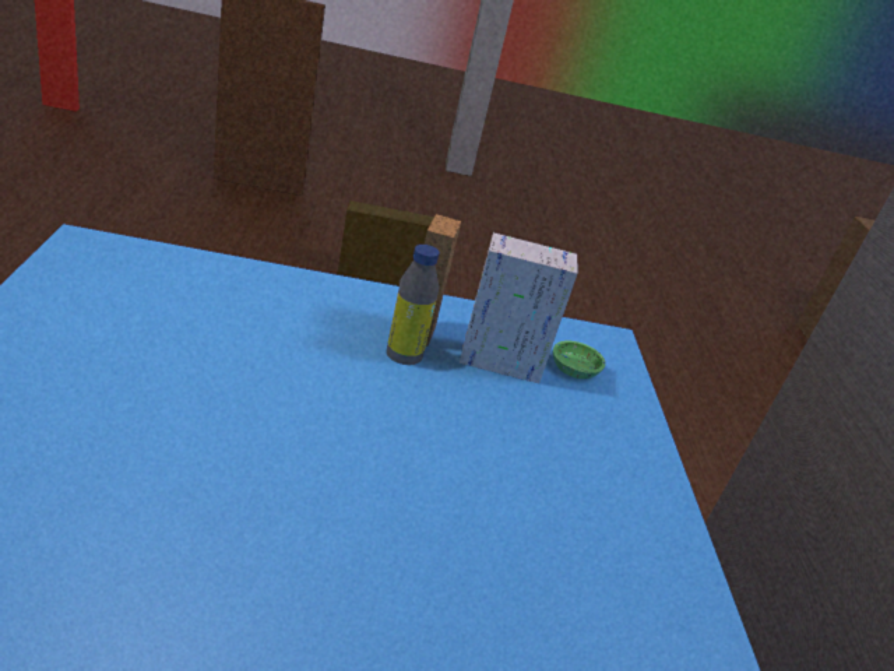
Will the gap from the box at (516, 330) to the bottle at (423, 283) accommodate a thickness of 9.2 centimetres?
no
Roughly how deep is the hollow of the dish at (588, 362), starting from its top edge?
1.4 centimetres
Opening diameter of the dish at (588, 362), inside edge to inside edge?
6.6 centimetres
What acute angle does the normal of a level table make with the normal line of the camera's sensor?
58 deg
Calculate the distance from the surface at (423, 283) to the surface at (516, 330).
14.0 centimetres
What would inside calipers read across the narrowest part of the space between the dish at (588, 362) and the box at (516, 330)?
1.4 centimetres
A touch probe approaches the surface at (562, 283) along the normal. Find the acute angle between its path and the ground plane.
0 deg
